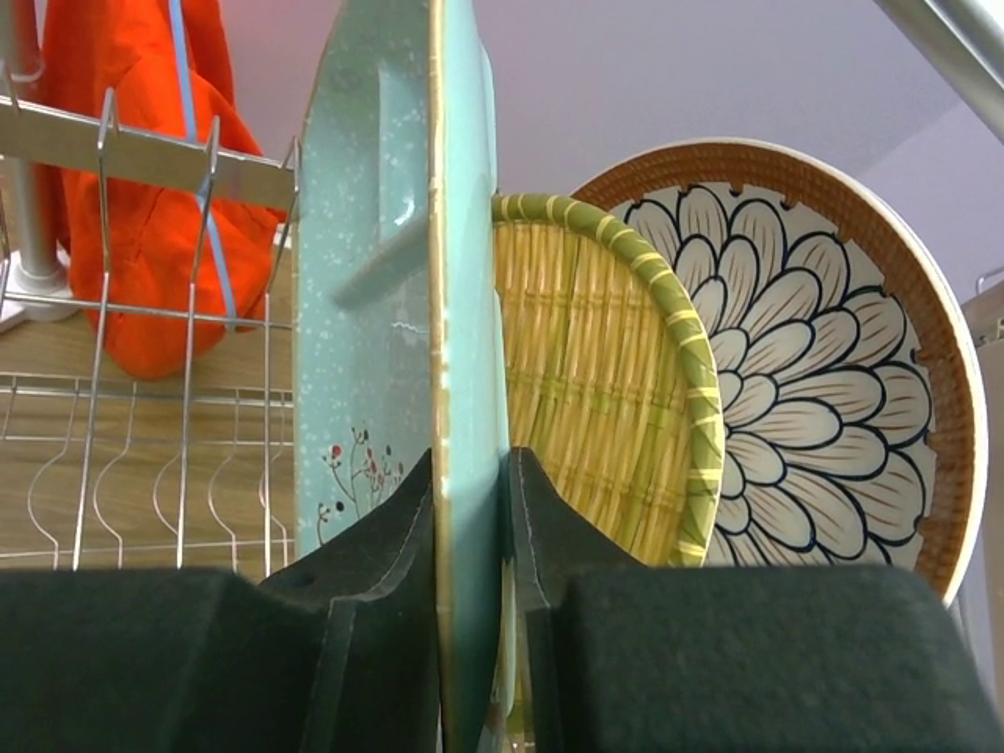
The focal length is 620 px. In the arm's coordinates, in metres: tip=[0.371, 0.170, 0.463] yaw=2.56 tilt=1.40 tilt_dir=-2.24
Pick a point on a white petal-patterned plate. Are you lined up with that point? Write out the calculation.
White petal-patterned plate: pixel (849, 372)
Where the gripper would land if lowered straight down: (481, 461)
Gap right in the picture ≈ 0.105 m
Gap up in the picture ≈ 0.035 m
Picture right, in the arm's axes = (cos(yaw), sin(yaw)) = (cos(2.56), sin(2.56)) = (-0.836, 0.549)
Picture up, in the arm's axes = (-sin(yaw), cos(yaw)) = (-0.549, -0.836)
Move = gap right * picture right + gap up * picture up = 0.105 * (-0.836, 0.549) + 0.035 * (-0.549, -0.836) = (-0.107, 0.028) m
Goal = tip + move = (0.371, 0.170) + (-0.107, 0.028) = (0.264, 0.198) m
Distance to move = sqrt((-0.107)^2 + 0.028^2) = 0.111 m
Lined up (within 0.02 m)? 0.111 >= 0.02, so no
